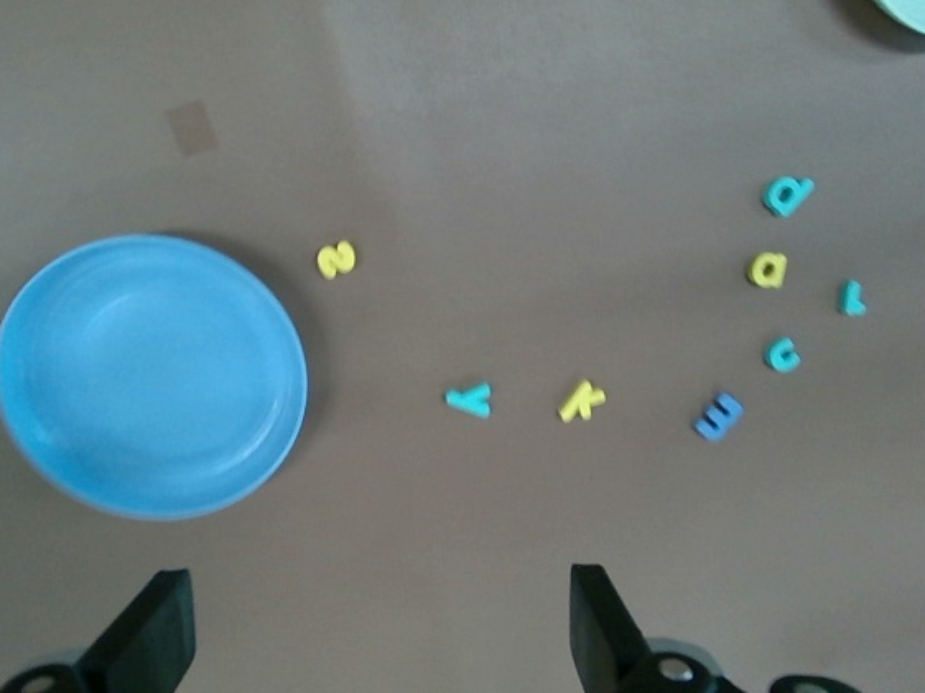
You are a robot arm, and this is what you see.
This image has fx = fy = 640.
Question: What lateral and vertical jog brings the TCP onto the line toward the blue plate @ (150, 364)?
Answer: Left 0.178 m / up 0.020 m

